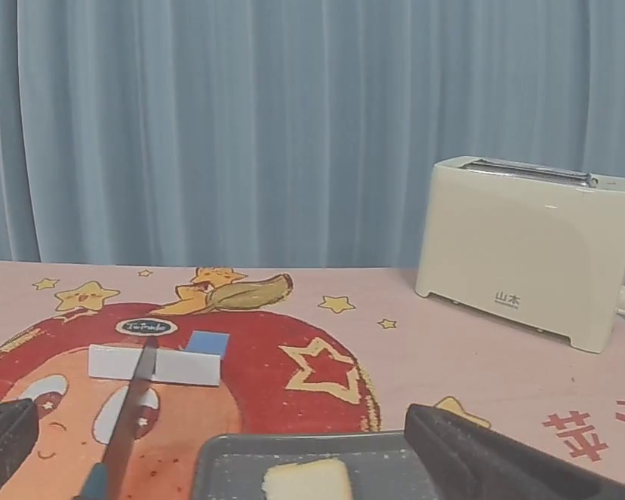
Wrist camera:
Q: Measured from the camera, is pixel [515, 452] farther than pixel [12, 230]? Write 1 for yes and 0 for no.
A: 0
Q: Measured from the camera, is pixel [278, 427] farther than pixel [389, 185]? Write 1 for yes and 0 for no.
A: 0
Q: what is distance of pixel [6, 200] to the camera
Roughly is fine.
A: 90 centimetres
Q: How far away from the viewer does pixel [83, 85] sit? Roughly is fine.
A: 85 centimetres
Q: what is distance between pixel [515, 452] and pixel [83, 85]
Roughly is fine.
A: 110 centimetres
